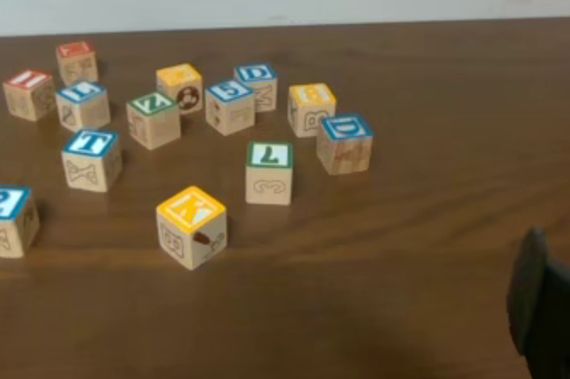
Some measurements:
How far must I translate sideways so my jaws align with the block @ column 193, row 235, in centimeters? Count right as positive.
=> -2
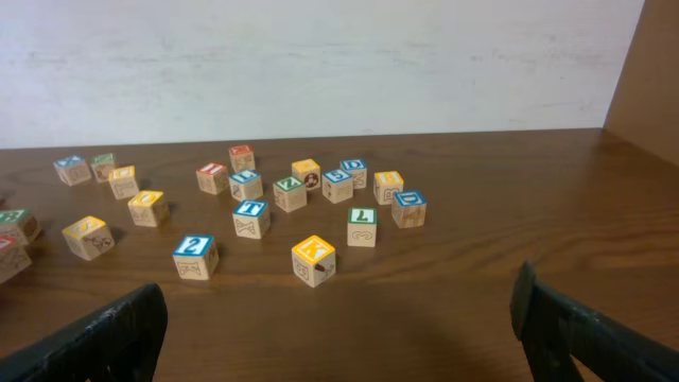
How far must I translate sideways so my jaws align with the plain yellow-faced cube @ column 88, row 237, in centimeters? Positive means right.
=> -25
